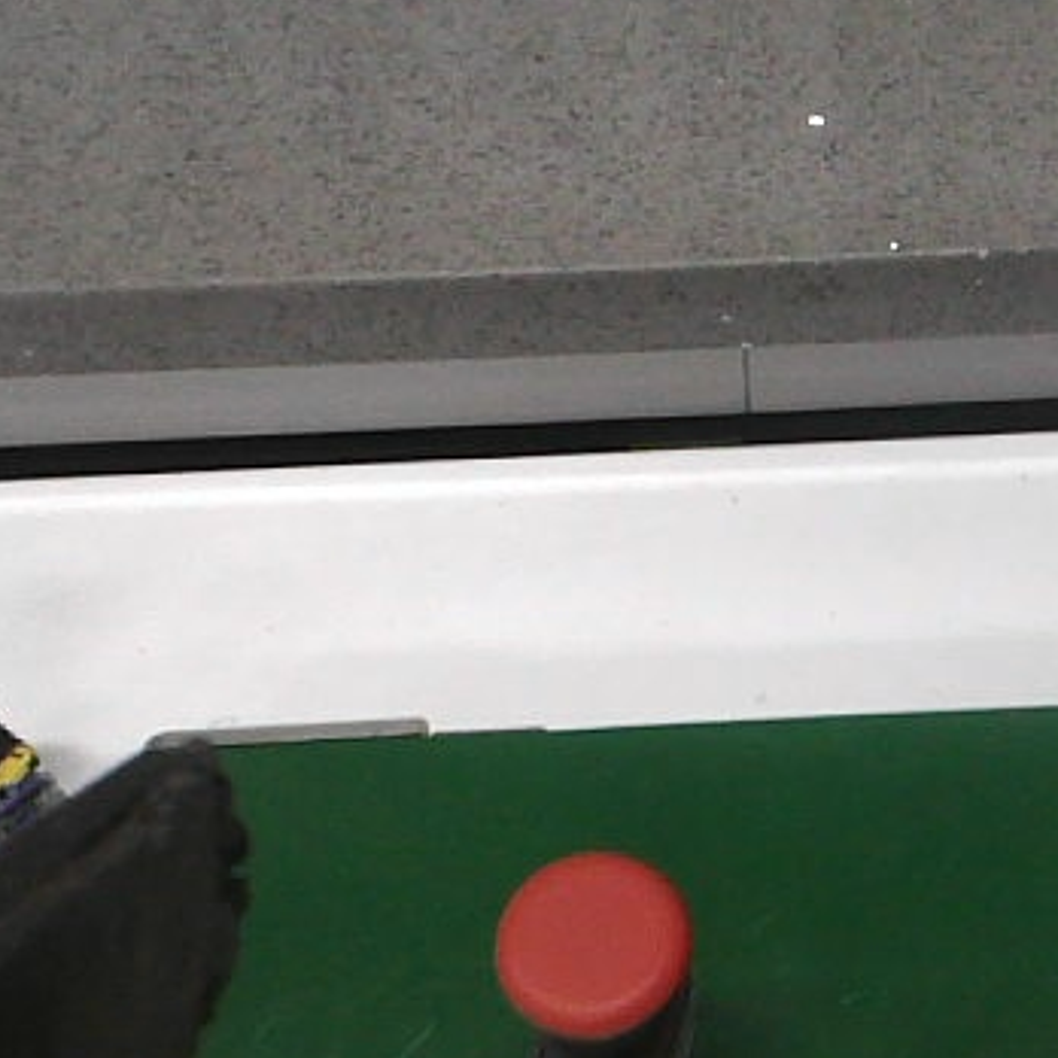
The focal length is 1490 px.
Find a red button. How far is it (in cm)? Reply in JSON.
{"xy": [591, 943], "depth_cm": 28.8}
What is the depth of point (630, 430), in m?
0.58
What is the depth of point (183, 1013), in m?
0.09
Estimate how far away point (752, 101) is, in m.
0.56
